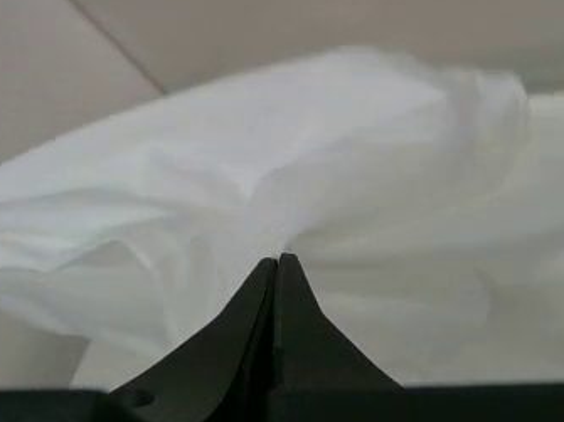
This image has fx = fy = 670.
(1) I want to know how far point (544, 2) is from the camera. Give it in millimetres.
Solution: 568mm
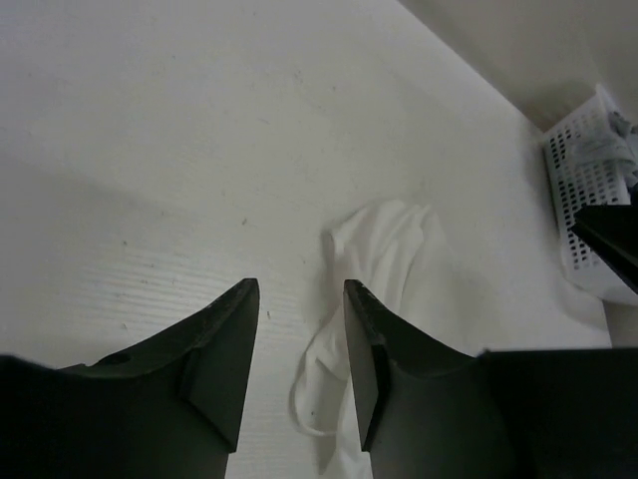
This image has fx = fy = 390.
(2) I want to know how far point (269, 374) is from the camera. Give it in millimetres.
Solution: 251mm
